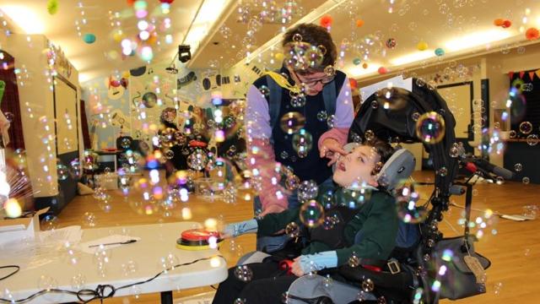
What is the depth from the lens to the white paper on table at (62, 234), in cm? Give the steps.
Edges: (38, 234), (81, 233)
Actual size across the view: about 15.2 cm
Size in pixels = sqrt((81 - 38)^2 + (234 - 233)^2) = 43 px
Focal length: about 430 px
Distance = focal length * actual size / size in pixels = 430 * 15.2 / 43 = 152.0 cm
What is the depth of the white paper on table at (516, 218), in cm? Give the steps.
Edges: (499, 217), (534, 218)
Actual size across the view: about 38.1 cm
Size in pixels = sqrt((534 - 499)^2 + (218 - 217)^2) = 35 px
Distance = focal length * actual size / size in pixels = 430 * 38.1 / 35 = 468.1 cm
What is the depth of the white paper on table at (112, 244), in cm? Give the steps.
Edges: (81, 251), (138, 237)
Actual size across the view: about 19.5 cm
Size in pixels = sqrt((138 - 81)^2 + (251 - 237)^2) = 59 px
Distance = focal length * actual size / size in pixels = 430 * 19.5 / 59 = 142.1 cm
